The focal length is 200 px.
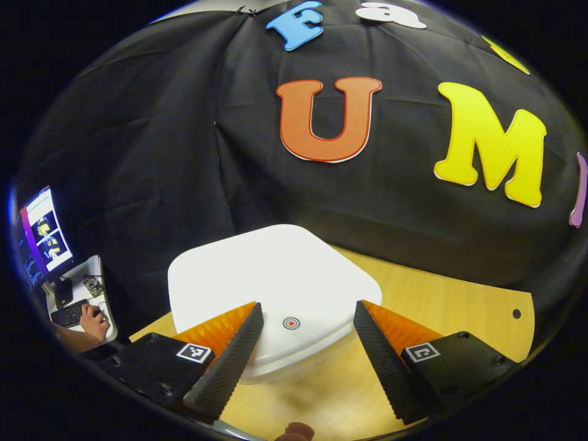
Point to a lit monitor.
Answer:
(44,235)

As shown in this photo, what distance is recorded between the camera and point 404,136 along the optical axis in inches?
14.23

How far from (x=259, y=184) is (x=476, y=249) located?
2.335 feet

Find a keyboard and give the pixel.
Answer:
(69, 313)

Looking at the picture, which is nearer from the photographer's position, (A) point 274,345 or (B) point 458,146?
(A) point 274,345

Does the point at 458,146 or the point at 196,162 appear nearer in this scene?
the point at 458,146

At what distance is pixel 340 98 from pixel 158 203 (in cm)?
70.5

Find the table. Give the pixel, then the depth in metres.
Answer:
[449, 300], 0.368 metres

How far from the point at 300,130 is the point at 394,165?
10.97 inches

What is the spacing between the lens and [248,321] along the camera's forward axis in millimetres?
116

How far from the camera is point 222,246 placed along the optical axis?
9.46 inches

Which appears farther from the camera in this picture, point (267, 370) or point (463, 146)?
point (463, 146)

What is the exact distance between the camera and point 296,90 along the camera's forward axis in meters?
0.462

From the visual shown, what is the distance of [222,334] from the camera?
0.094 meters

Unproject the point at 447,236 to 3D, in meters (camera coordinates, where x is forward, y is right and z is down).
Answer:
(0.382, 0.384, 0.043)

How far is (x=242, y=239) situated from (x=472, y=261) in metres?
0.582

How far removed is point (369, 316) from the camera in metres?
0.115

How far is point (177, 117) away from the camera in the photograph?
1.695 ft

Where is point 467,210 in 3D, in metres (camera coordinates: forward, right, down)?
(0.328, 0.405, -0.030)

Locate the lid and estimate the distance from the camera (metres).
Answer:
(271, 275), 0.191 metres

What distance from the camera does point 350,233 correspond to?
55.3cm
